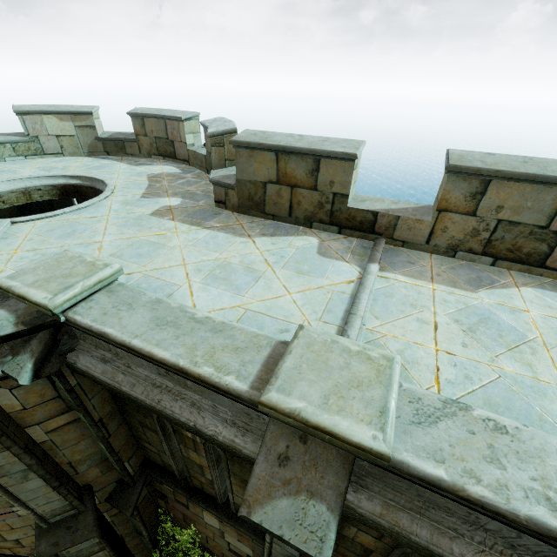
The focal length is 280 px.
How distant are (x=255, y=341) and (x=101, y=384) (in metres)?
2.31

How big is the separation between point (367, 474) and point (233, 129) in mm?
6409

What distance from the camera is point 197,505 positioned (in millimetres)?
5430

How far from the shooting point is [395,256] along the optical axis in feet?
15.5

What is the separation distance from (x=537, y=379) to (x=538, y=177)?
2678 mm

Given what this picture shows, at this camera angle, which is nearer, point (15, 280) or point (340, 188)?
point (15, 280)

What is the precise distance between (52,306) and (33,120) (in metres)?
9.88

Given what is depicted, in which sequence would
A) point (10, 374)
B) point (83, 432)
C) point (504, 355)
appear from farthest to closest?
point (83, 432) → point (10, 374) → point (504, 355)

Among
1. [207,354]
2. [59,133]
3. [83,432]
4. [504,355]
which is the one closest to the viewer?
[207,354]

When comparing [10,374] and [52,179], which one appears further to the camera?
[52,179]

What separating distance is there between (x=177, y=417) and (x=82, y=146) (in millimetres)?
10843

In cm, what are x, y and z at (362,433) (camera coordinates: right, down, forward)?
(57, 106, 190)

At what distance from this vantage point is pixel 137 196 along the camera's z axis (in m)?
6.77

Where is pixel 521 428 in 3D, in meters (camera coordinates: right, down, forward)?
(1.92, 1.18, 2.20)

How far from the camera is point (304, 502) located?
7.29 ft

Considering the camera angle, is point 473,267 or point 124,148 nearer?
point 473,267

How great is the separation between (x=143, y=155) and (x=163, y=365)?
983 centimetres

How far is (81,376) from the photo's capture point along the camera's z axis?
4098mm

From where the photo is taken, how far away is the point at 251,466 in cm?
385

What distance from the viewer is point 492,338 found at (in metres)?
3.22

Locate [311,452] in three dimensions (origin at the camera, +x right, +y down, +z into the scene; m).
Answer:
(0.27, 1.45, 2.33)

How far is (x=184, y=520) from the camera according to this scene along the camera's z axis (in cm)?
674

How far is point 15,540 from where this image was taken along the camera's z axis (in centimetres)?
577
